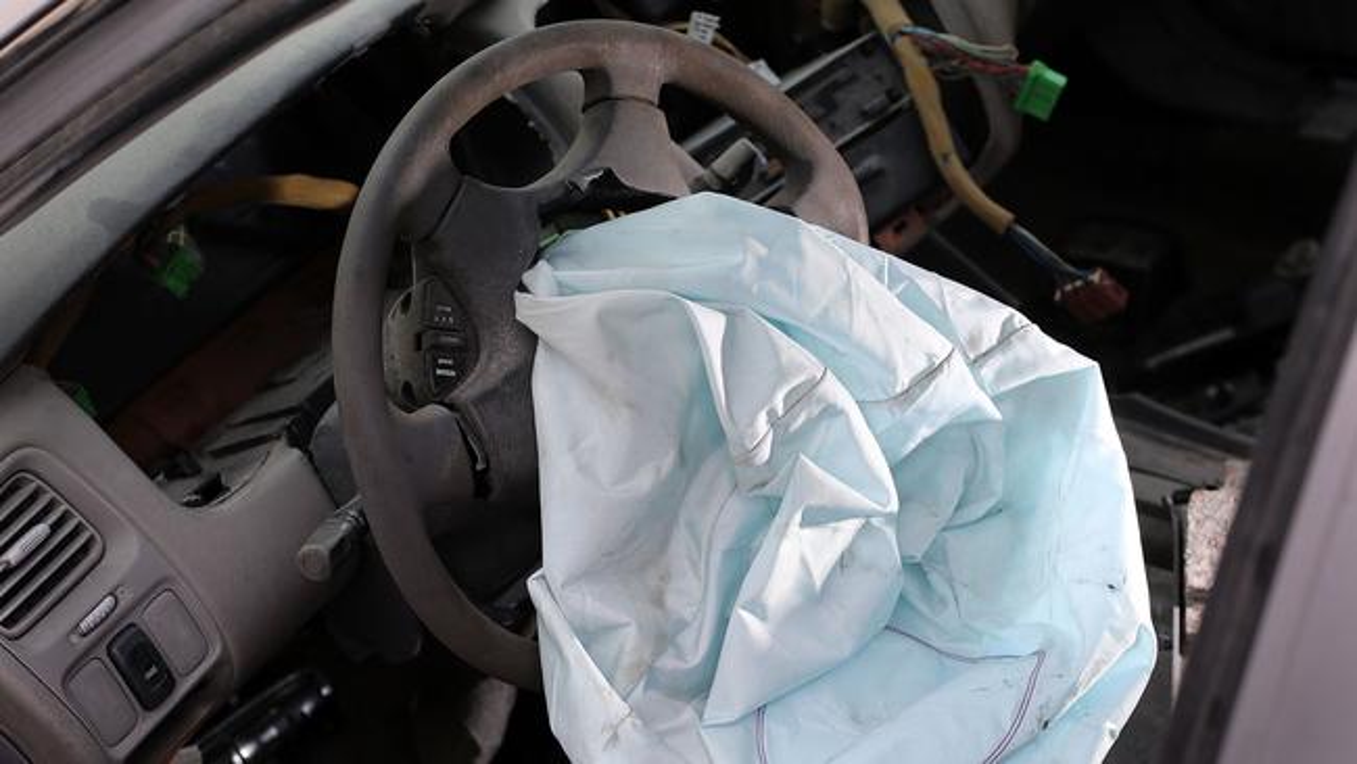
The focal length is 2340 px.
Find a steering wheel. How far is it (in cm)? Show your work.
Location: (489, 272)
Opposite edges: (376, 541), (658, 28)
Apparent size = sqrt((658 - 376)^2 + (541 - 28)^2) = 585 px
Actual size: about 32.6 cm
Depth = focal length * actual size / apparent size = 2340 * 32.6 / 585 = 130.4 cm
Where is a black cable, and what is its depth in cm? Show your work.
Location: (1044, 255)
Opposite edges: (1007, 230), (1082, 280)
Apparent size = sqrt((1082 - 1007)^2 + (280 - 230)^2) = 90 px
Actual size: about 6.8 cm
Depth = focal length * actual size / apparent size = 2340 * 6.8 / 90 = 176.8 cm
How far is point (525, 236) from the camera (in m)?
1.327
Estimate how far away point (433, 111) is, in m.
1.283
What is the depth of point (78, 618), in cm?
130.6
